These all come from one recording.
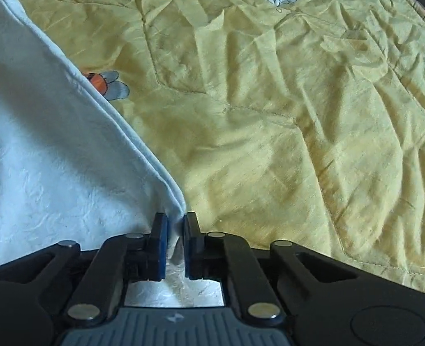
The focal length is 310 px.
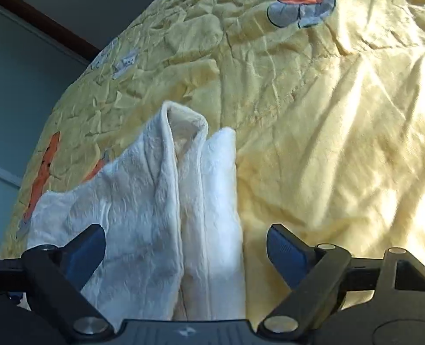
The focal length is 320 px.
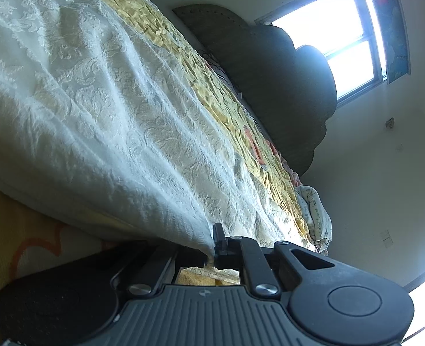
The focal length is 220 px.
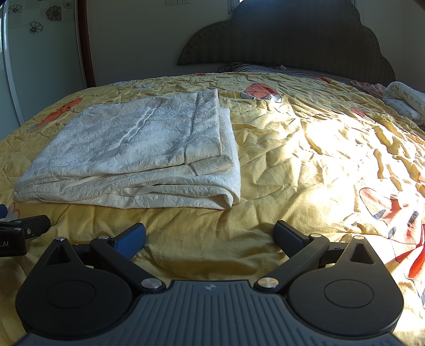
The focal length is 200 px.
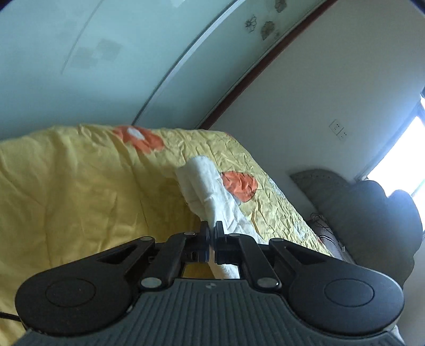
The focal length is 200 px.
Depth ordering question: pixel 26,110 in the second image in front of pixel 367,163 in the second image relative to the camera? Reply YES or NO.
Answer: NO
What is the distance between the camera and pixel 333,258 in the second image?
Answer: It's about 3.5 inches away.
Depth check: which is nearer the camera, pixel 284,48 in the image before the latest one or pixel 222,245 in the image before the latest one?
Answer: Pretty sure it's pixel 222,245 in the image before the latest one.
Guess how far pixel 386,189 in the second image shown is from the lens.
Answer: About 5.2 inches.
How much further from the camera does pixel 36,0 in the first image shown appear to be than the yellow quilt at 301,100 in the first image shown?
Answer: 1.6 inches.
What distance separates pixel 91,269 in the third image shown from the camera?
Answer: 2.5 inches or so.
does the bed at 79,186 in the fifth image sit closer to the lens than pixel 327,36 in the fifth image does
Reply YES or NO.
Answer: YES
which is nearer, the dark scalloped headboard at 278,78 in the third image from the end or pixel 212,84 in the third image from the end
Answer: Pixel 212,84 in the third image from the end, I think.
